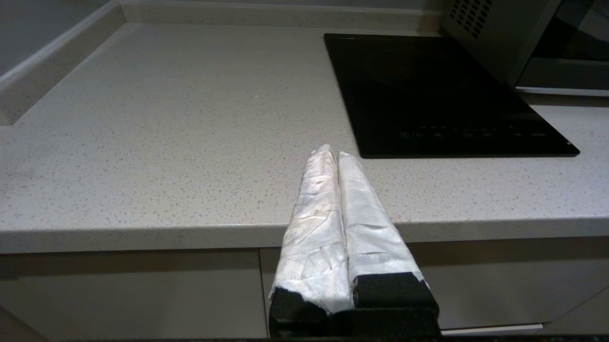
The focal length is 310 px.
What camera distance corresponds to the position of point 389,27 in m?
0.695

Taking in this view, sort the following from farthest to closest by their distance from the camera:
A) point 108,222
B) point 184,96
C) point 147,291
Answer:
1. point 184,96
2. point 147,291
3. point 108,222

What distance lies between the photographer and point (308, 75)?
1.703ft

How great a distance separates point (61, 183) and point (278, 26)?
1.764 feet

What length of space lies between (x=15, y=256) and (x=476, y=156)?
0.508 metres

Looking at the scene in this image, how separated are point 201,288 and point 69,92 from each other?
34.5 centimetres

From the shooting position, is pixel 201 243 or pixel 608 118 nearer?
pixel 201 243

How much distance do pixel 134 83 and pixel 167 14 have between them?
288 millimetres

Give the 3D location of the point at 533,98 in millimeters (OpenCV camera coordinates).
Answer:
(371, -126, 495)

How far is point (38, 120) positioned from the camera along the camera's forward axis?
0.390 m

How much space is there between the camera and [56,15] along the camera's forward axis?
0.496m

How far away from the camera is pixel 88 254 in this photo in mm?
305

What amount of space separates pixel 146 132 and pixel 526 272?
518 mm

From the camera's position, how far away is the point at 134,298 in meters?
0.369

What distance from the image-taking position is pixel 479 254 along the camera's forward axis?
1.161 feet

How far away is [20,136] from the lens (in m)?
0.366

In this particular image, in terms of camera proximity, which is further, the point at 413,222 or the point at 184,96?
the point at 184,96

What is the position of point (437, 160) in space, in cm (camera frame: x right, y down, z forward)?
(15.9, -1.9, 36.9)

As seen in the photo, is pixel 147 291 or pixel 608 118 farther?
pixel 608 118

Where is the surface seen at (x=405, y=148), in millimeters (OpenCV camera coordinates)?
(122, -33, 374)

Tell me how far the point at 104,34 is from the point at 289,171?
51.5 cm

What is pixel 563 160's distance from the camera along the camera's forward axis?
0.381m

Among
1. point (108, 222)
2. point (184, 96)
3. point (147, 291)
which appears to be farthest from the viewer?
point (184, 96)
